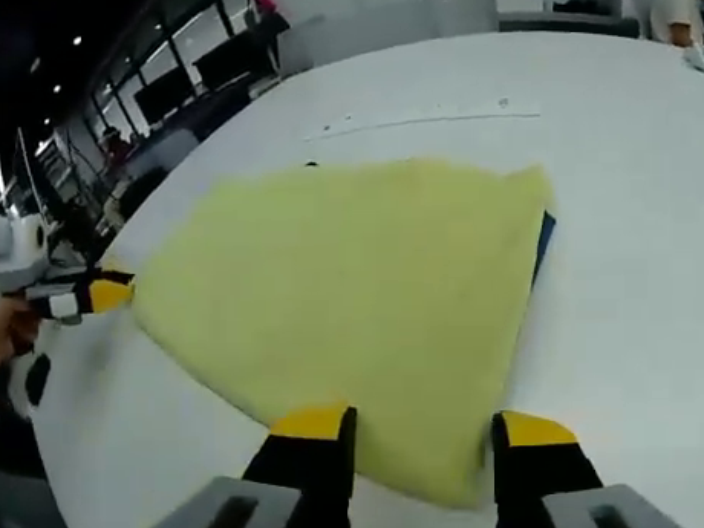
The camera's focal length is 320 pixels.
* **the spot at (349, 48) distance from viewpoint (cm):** 198.6
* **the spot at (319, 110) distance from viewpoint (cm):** 49.9
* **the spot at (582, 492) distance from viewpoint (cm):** 4.6
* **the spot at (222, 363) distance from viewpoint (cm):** 18.7
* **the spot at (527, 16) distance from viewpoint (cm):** 116.7
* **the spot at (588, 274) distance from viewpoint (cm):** 13.8
